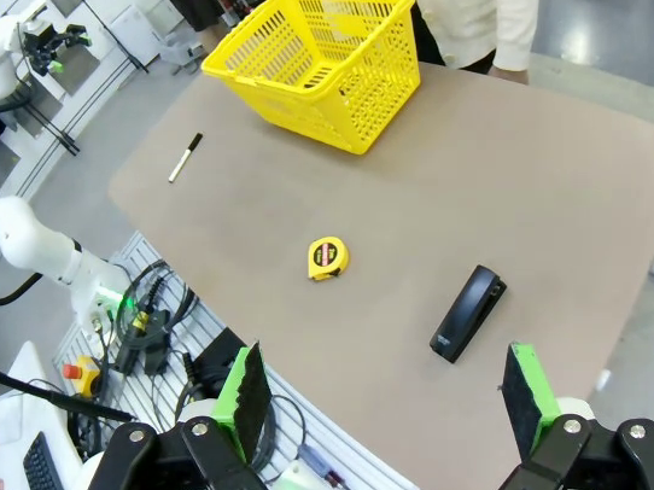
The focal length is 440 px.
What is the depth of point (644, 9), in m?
1.935
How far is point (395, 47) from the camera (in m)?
0.656
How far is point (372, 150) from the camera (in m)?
0.734
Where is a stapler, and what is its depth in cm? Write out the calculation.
Location: (467, 313)
Endpoints: (439, 355), (494, 273)
Size in pixels = √((494 - 439)² + (355 - 273)²) = 99 px
Actual size ≈ 11.4 cm
Depth = focal length · actual size / size in pixels = 440 · 11.4 / 99 = 50.7 cm
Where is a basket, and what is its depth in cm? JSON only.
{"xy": [356, 99], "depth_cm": 63.5}
